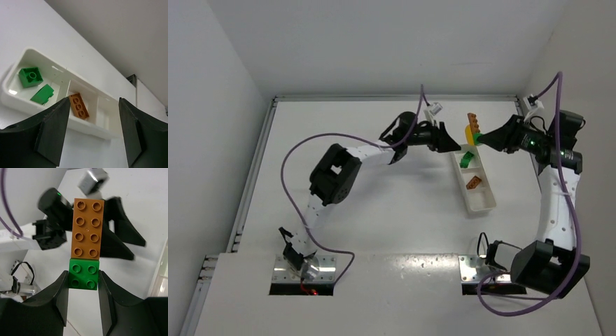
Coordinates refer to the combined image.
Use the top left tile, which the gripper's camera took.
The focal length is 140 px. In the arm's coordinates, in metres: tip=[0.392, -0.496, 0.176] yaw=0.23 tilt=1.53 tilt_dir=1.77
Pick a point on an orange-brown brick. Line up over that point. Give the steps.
Orange-brown brick: at (78, 105)
Spot straight below the gripper: (36, 134)
Gap right in the image ≈ 0.073 m
Gap up in the image ≈ 0.080 m
Image right, in the arm's axes = (cos(yaw), sin(yaw)) = (cos(0.23), sin(0.23)) = (0.974, 0.228)
Image up, in the arm's axes = (-sin(yaw), cos(yaw)) = (-0.228, 0.974)
Move = gap right · image right + gap up · image up = 0.073 · (0.974, 0.228) + 0.080 · (-0.228, 0.974) = (0.053, 0.095) m
Target = tip + move = (0.392, -0.496) + (0.053, 0.095) = (0.445, -0.401) m
Distance to move = √(0.053² + 0.095²) = 0.109 m
Lined up already (within 0.02 m)? 0.109 ≥ 0.02, so no
